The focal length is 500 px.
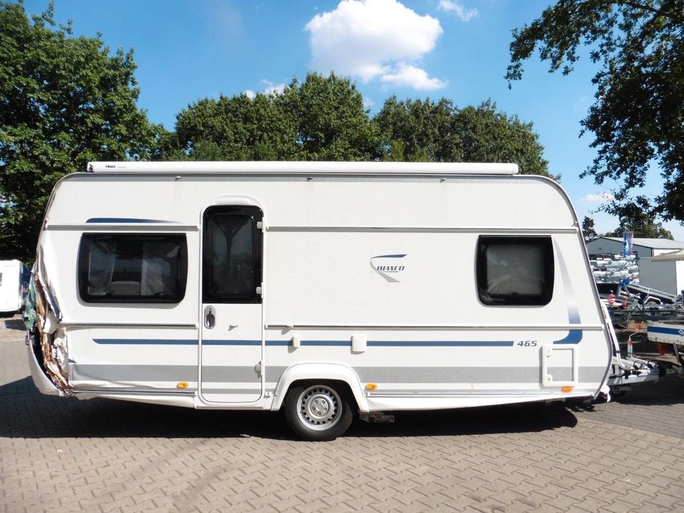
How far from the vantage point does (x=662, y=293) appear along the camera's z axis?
50.5 ft

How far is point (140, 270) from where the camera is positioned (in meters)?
5.32

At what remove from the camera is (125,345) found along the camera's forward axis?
5.24m

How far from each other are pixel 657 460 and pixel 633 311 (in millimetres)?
4152

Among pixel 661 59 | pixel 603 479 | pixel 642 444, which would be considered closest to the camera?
pixel 603 479

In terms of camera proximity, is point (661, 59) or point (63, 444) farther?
point (661, 59)

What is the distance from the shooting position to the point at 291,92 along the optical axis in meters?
30.6

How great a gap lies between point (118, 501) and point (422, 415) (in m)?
3.62

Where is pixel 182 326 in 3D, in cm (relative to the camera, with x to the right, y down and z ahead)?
(-166, 73, 520)

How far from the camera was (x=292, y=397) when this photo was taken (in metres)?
5.28

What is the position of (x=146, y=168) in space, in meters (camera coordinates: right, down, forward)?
(-2.11, -0.95, 5.43)

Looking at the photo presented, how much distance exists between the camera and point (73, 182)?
213 inches

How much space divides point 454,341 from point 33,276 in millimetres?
4489

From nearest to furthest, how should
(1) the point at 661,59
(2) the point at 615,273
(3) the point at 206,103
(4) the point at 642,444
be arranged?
(4) the point at 642,444 → (1) the point at 661,59 → (2) the point at 615,273 → (3) the point at 206,103

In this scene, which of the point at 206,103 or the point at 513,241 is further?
the point at 206,103

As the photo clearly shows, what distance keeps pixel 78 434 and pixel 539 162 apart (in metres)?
35.9

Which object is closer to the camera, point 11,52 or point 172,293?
point 172,293

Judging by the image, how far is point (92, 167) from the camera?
5469 mm

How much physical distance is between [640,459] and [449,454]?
1.82 m

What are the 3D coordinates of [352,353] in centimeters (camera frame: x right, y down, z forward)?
(11, 100, 518)

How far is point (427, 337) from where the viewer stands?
516 centimetres

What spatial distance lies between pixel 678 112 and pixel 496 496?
979 cm

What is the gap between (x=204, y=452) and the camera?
16.9ft
